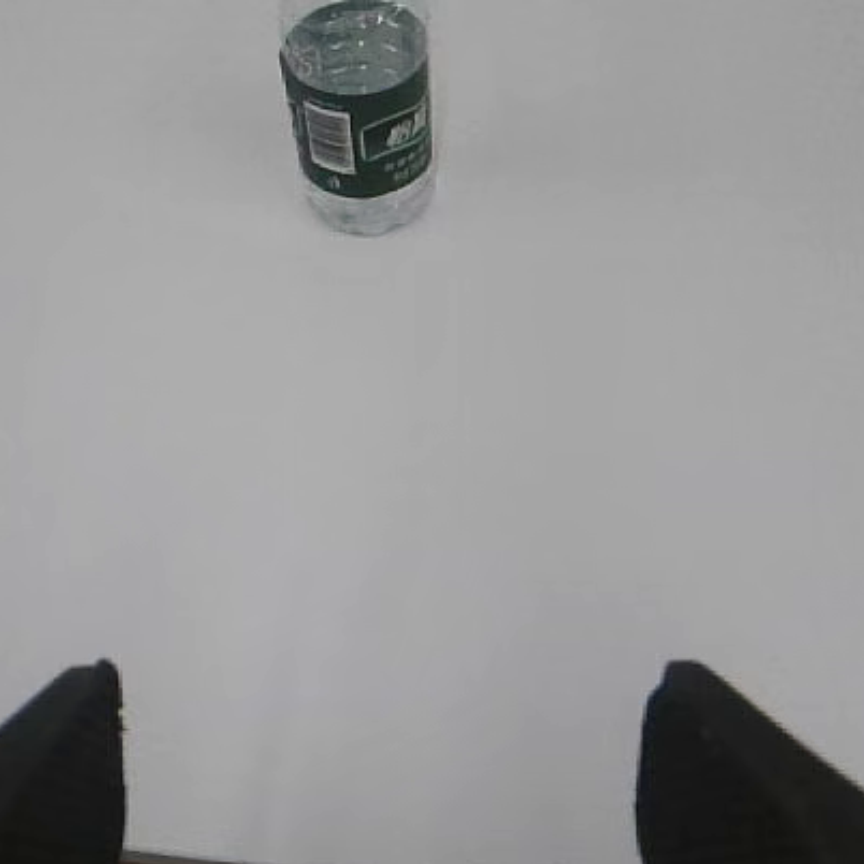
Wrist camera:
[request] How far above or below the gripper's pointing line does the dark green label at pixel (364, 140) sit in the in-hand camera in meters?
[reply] 0.020 metres up
